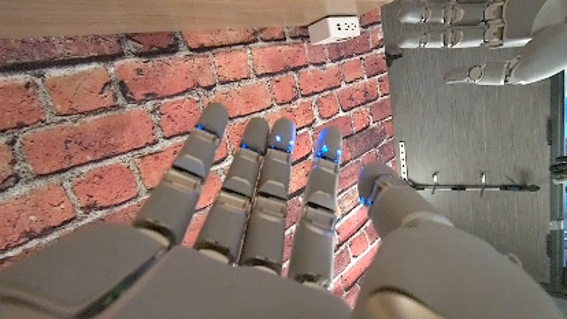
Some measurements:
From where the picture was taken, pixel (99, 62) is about 49 centimetres away.
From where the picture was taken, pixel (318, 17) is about 78 centimetres away.
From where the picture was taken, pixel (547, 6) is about 31 centimetres away.
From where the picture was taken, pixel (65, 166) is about 45 centimetres away.
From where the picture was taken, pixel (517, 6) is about 32 centimetres away.
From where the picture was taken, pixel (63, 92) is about 46 centimetres away.
